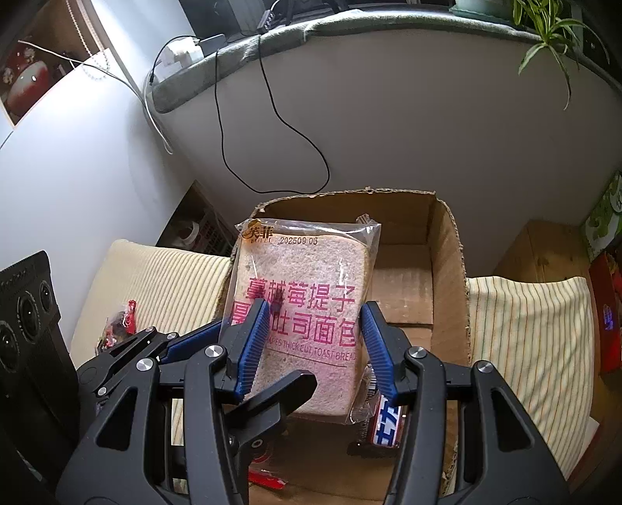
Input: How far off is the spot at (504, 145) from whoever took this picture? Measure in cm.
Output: 32 centimetres
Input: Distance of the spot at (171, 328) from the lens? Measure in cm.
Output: 25 centimetres
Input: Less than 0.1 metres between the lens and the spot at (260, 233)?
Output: no
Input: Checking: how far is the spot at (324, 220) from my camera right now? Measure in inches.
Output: 9 inches
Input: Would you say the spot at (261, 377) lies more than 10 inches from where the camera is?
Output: no
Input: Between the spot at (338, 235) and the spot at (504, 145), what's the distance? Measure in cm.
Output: 44 centimetres
